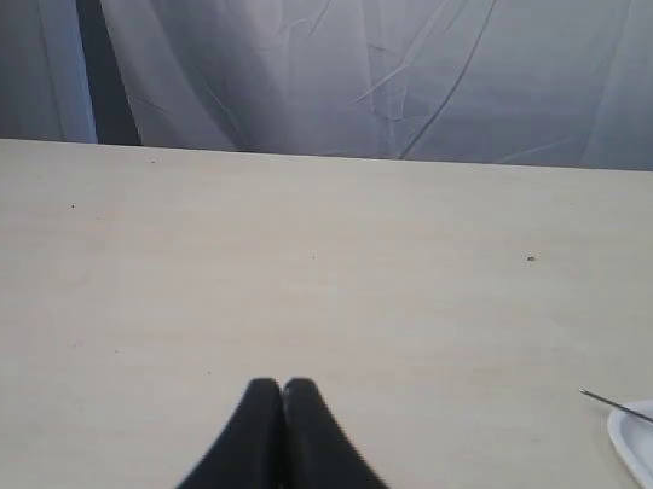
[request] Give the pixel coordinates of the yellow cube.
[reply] I don't see the yellow cube anywhere in the frame.
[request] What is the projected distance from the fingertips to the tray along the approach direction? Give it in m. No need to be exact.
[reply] To be level with the tray, the gripper must still advance 0.18m.
